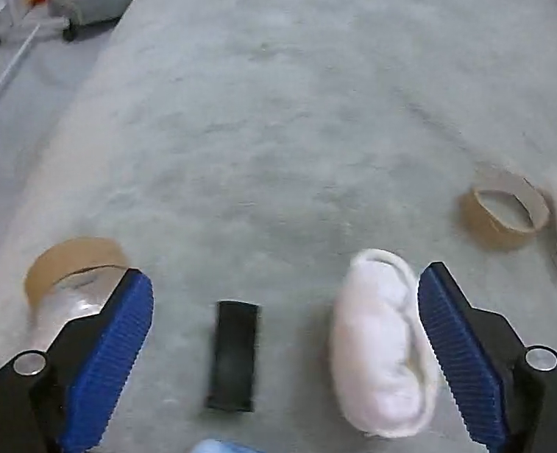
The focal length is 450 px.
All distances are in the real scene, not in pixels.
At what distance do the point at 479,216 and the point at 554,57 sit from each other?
25.5cm

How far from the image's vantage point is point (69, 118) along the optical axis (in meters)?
0.34

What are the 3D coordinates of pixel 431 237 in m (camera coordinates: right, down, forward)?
(0.087, 0.008, 0.250)

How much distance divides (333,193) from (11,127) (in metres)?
0.99

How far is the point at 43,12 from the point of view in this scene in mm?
1229

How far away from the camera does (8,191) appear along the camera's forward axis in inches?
32.88

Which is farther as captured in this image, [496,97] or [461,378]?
[496,97]

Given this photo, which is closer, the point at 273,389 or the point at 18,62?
the point at 273,389

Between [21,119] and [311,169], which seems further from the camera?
[21,119]

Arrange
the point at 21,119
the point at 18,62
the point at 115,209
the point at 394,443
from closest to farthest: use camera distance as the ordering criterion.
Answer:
the point at 394,443, the point at 115,209, the point at 21,119, the point at 18,62

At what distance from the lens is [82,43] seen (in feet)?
3.77

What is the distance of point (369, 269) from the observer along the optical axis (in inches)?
7.14

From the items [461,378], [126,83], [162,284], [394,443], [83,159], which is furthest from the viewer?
[126,83]

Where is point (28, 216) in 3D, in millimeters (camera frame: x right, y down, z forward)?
(-171, -1, 277)

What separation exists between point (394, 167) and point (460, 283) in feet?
0.29

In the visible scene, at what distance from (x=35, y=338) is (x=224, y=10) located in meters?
0.35

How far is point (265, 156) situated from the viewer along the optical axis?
0.947ft

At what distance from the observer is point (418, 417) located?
15.6cm

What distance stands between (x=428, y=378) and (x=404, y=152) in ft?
0.56

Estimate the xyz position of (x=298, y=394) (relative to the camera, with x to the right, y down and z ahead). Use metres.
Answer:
(0.009, 0.079, 0.201)

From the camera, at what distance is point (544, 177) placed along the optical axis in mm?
277

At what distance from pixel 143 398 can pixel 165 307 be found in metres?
0.05

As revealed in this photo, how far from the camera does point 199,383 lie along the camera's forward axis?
0.20 metres
